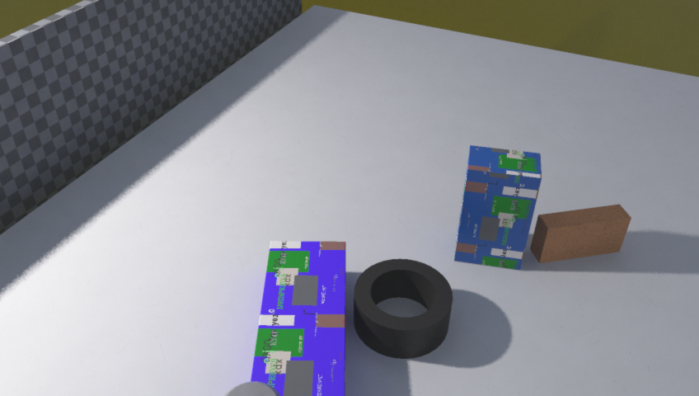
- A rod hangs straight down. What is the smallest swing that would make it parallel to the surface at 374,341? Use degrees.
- 0°
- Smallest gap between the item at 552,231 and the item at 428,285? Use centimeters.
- 15.8 centimetres
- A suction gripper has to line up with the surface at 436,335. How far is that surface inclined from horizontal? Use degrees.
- 90°
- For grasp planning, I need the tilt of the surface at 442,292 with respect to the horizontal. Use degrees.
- 0°
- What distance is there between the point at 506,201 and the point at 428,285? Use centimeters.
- 14.0 centimetres
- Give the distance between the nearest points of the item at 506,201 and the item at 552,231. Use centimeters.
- 1.3 centimetres
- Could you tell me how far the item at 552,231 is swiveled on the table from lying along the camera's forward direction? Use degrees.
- 78°
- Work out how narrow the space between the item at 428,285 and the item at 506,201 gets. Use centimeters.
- 7.3 centimetres
